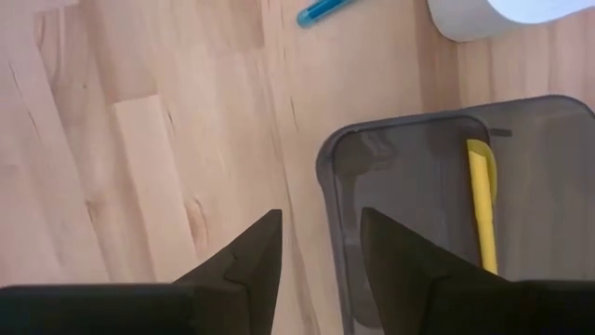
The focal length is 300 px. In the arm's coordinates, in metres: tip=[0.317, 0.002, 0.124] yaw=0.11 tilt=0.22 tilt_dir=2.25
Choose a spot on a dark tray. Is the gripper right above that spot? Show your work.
Dark tray: at (418, 187)
Where the gripper would land: (328, 163)
Error right in the picture ≈ 0.071 m
Error up in the picture ≈ -0.018 m
Picture right, in the arm's axes = (cos(yaw), sin(yaw)) = (cos(0.11), sin(0.11)) = (0.994, 0.110)
Picture up, in the arm's axes = (-sin(yaw), cos(yaw)) = (-0.110, 0.994)
Move = error right * picture right + error up * picture up = 0.071 * (0.994, 0.110) + (-0.018) * (-0.110, 0.994) = (0.073, -0.010) m
Target = tip + move = (0.317, 0.002) + (0.073, -0.010) = (0.390, -0.008) m
Distance to move = sqrt(0.073^2 + (-0.010)^2) = 0.074 m
Lined up (within 0.02 m)? 0.074 >= 0.02, so no
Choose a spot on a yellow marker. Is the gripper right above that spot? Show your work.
Yellow marker: at (483, 205)
Where the gripper would land: (328, 163)
Error right in the picture ≈ 0.117 m
Error up in the picture ≈ -0.027 m
Picture right, in the arm's axes = (cos(yaw), sin(yaw)) = (cos(0.11), sin(0.11)) = (0.994, 0.110)
Picture up, in the arm's axes = (-sin(yaw), cos(yaw)) = (-0.110, 0.994)
Move = error right * picture right + error up * picture up = 0.117 * (0.994, 0.110) + (-0.027) * (-0.110, 0.994) = (0.119, -0.014) m
Target = tip + move = (0.317, 0.002) + (0.119, -0.014) = (0.436, -0.012) m
Distance to move = sqrt(0.119^2 + (-0.014)^2) = 0.120 m
Lined up (within 0.02 m)? 0.120 >= 0.02, so no
